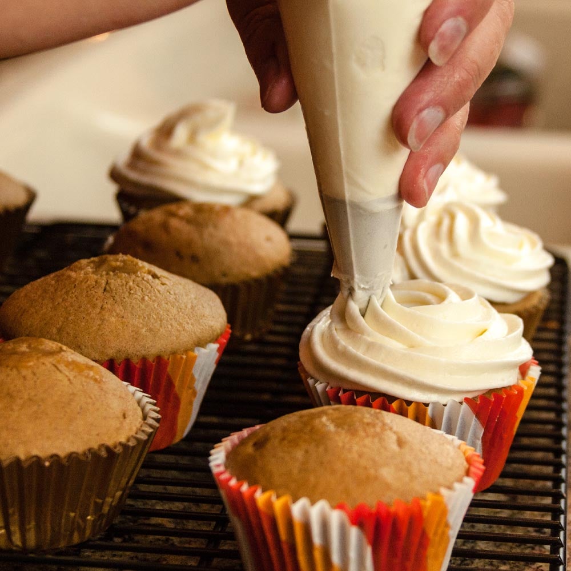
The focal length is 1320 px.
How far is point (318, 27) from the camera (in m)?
0.337
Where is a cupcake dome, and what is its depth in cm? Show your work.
Position in the image: (356, 455)
Edges: (229, 454), (466, 462)
Size in the image = √((466 − 229)² + (462 − 454)²) = 237 px
Real size ≈ 6.1 cm
Depth = focal length × real size ÷ size in the image = 1320 × 6.1 ÷ 237 = 34.0 cm
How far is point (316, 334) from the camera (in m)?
0.407
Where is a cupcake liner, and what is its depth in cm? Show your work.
Position in the image: (453, 415)
Edges: (308, 391), (518, 424)
Size in the image = √((518 − 308)² + (424 − 391)²) = 213 px
Real size ≈ 6.4 cm
Depth = focal length × real size ÷ size in the image = 1320 × 6.4 ÷ 213 = 39.7 cm
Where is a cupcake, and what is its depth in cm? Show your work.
Position in the image: (426, 364)
Edges: (305, 331), (531, 393)
Size in the image = √((531 − 305)² + (393 − 331)²) = 234 px
Real size ≈ 7.0 cm
Depth = focal length × real size ÷ size in the image = 1320 × 7.0 ÷ 234 = 39.5 cm
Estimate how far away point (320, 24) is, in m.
0.337
